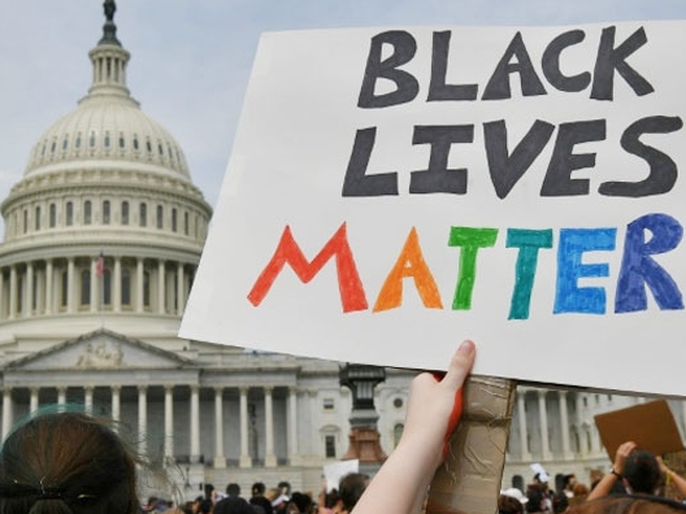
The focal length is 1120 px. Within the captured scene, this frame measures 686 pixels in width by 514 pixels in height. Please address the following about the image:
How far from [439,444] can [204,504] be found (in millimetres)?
12954

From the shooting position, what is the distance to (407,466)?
309 cm

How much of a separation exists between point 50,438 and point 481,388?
1264 millimetres

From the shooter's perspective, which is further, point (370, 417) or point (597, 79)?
point (370, 417)

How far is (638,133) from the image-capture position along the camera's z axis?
3.52 m

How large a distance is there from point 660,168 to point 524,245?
18.9 inches

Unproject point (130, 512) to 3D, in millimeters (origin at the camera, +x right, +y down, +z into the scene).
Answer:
(-618, 744, 3291)

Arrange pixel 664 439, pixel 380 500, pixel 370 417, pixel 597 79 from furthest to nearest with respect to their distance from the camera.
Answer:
pixel 370 417 → pixel 664 439 → pixel 597 79 → pixel 380 500

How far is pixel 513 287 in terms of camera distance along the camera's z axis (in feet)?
11.4

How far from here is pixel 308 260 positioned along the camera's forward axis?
12.3ft

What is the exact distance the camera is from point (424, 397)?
3.32m

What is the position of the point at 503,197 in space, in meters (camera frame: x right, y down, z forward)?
(0.51, -0.19, 3.59)

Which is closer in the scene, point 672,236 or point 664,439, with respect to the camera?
point 672,236

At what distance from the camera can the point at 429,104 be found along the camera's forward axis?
3.83 metres

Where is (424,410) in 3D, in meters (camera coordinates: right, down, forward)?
(0.24, 0.45, 3.26)

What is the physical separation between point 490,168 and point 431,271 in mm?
396

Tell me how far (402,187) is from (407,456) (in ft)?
3.33

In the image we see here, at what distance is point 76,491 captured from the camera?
10.3ft

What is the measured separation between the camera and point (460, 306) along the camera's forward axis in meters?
3.51

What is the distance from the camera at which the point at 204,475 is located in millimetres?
77303

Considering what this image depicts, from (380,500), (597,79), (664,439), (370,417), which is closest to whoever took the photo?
(380,500)

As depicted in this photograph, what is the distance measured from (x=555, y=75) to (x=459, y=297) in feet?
2.71

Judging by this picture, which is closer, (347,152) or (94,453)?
(94,453)
